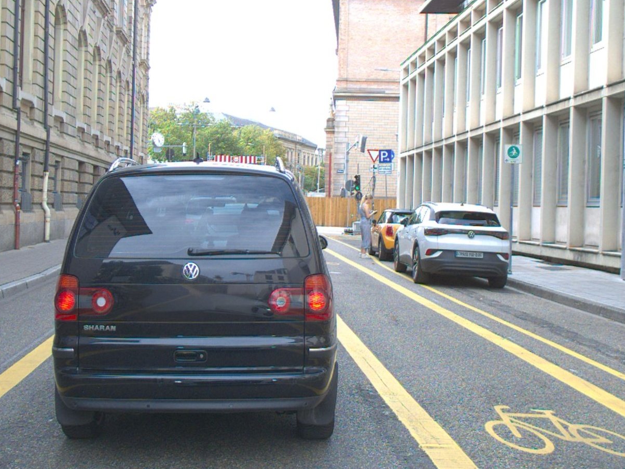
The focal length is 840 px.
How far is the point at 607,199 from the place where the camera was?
20.1 m

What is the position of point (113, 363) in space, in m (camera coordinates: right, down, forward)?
(-1.12, 0.69, 4.68)

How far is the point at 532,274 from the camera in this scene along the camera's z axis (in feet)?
61.9

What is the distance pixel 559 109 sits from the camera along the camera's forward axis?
22953 millimetres

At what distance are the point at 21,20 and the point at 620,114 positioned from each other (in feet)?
50.3

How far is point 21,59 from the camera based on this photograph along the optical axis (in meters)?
23.7

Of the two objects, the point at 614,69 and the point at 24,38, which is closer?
the point at 614,69

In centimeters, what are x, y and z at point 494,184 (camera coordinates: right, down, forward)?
(630, -166, 2973)

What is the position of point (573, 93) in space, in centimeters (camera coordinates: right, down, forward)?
(669, -348, 2199)

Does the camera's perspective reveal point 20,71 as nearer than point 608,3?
No

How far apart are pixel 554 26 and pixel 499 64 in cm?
565

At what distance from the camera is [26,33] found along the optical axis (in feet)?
78.1

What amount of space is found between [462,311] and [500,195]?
15699 millimetres

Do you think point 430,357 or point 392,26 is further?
point 392,26

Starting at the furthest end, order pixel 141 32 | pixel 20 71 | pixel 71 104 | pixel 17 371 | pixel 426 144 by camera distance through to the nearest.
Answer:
pixel 141 32
pixel 426 144
pixel 71 104
pixel 20 71
pixel 17 371

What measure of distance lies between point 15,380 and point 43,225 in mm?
18434

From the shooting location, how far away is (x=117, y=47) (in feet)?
132

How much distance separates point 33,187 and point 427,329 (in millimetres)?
16495

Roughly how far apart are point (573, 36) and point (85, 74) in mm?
18873

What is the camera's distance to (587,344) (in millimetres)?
10172

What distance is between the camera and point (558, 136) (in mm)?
23860

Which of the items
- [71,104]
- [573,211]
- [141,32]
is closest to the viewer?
[573,211]

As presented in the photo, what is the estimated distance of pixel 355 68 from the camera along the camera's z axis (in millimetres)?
64718
